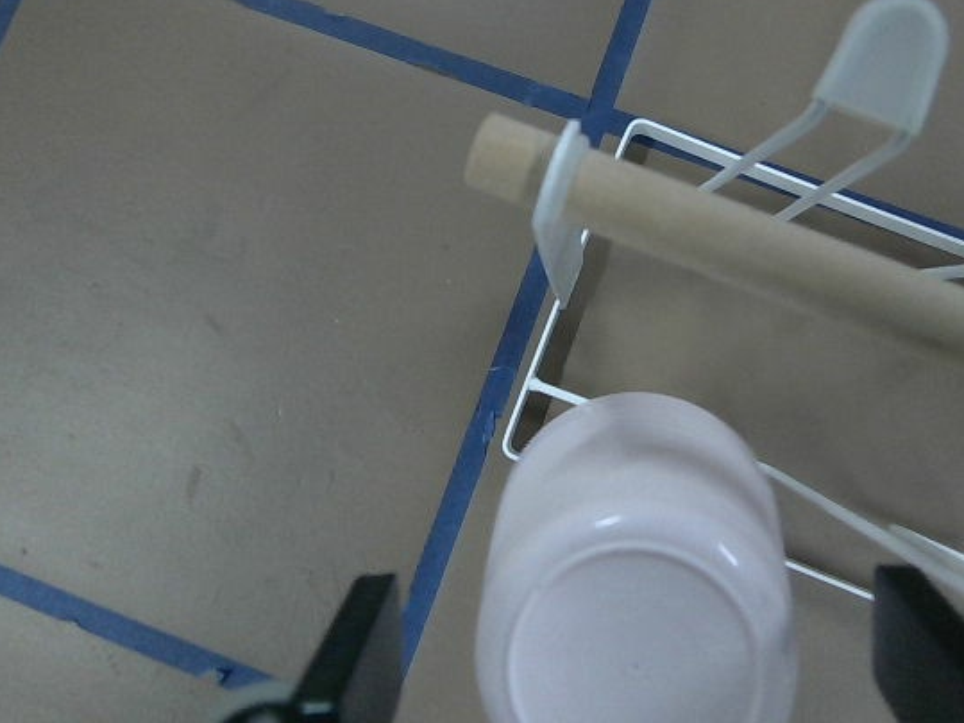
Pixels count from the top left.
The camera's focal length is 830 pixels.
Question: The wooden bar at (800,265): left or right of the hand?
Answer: Right

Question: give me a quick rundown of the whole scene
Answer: A pale, rounded cup-like object sits base-up between dark gripper fingers at the bottom of the view. Behind it is a white wire rack with a wooden rod across it, on a brown surface marked with blue lines.

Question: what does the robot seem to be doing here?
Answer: Looks like it's placing an upside-down cup-like object on a wire rack or picking it up from there.

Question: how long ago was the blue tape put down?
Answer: Can't tell from a photo when the tape was put down.

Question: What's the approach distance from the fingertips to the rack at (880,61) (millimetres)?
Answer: 6mm

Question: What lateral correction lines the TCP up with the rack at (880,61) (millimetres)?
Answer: Right 46mm

